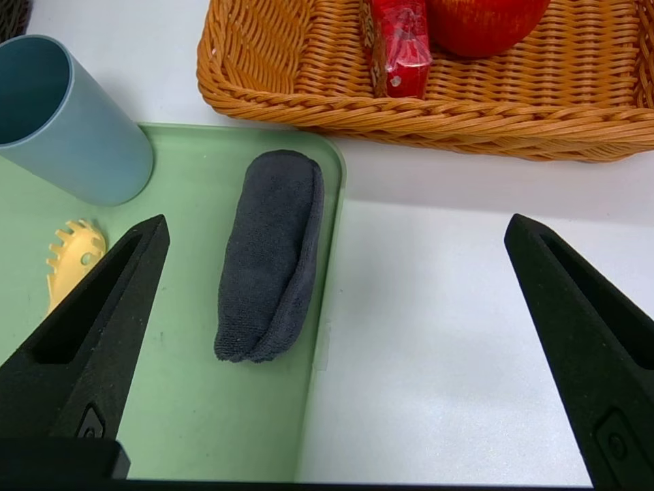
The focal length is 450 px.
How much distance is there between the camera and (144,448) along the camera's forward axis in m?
0.268

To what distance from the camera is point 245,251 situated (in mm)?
247

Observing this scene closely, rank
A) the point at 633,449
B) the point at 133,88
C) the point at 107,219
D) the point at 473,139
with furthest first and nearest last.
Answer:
the point at 133,88 > the point at 107,219 > the point at 473,139 > the point at 633,449

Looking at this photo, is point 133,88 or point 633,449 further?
point 133,88

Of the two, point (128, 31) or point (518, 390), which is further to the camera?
point (128, 31)

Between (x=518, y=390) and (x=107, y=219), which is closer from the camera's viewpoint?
(x=518, y=390)

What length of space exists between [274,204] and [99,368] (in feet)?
0.598

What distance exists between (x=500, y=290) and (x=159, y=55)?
1.072 ft

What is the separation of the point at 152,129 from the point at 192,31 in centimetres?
10.6

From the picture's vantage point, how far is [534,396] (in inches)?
10.32

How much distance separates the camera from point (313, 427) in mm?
264

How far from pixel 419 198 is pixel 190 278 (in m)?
0.167

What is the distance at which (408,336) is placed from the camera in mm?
278

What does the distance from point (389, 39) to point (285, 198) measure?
110mm

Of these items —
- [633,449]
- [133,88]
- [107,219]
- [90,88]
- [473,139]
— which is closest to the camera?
[633,449]

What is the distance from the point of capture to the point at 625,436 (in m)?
0.080

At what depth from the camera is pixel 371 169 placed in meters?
0.319

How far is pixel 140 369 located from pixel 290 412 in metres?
0.104

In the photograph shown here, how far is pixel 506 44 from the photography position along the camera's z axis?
290 millimetres

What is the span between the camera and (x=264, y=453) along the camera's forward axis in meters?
0.261

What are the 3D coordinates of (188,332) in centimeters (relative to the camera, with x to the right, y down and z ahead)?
(-9.3, 5.8, 29.0)

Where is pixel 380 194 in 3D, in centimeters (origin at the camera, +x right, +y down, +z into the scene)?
(3.6, -3.5, 31.1)

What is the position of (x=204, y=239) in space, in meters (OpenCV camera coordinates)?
(-0.088, -0.005, 0.311)
